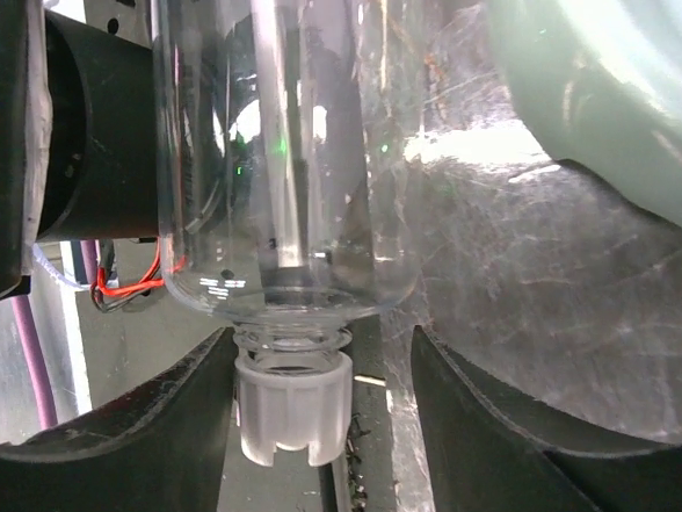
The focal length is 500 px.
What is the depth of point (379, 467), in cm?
17.0
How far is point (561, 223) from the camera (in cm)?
13.6
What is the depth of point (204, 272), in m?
0.12
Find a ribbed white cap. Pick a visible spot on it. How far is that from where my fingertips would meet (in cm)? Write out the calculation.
Where the fingertips would meet: pixel (323, 338), depth: about 14.9 cm
Ribbed white cap: pixel (295, 406), depth: about 12.5 cm
Forward = object depth - fingertip depth = 12.5 - 14.9 = -2.4 cm
Right of the fingertips: about -0.7 cm
Down from the fingertips: about 1.4 cm
Straight-line distance = sqrt(forward^2 + right^2 + down^2) = sqrt((-2.4)^2 + (-0.7)^2 + 1.4^2) = 2.9 cm
